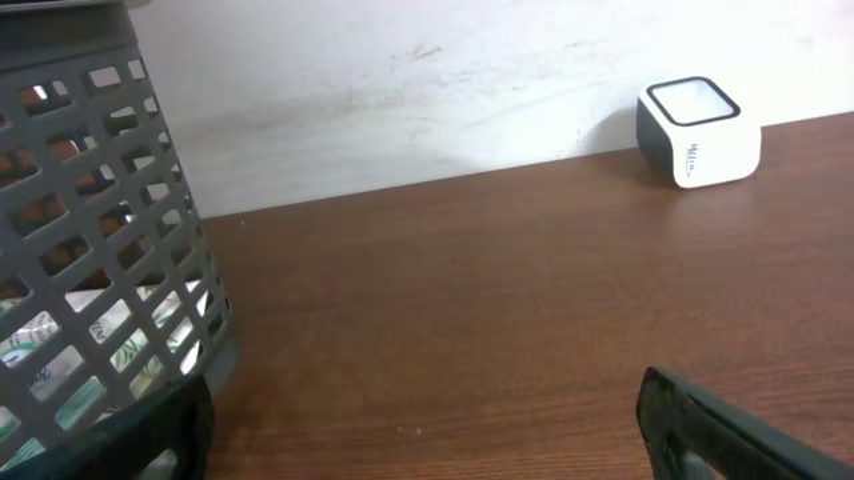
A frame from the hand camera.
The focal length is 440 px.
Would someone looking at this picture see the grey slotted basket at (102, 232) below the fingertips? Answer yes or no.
no
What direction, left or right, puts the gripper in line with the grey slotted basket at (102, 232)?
left
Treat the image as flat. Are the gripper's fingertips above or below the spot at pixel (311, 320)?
below
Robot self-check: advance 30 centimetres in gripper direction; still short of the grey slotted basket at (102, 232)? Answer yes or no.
no
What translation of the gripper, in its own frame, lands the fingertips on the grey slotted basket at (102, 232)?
17.7 centimetres to the left / 2.6 centimetres down / 14.0 centimetres forward
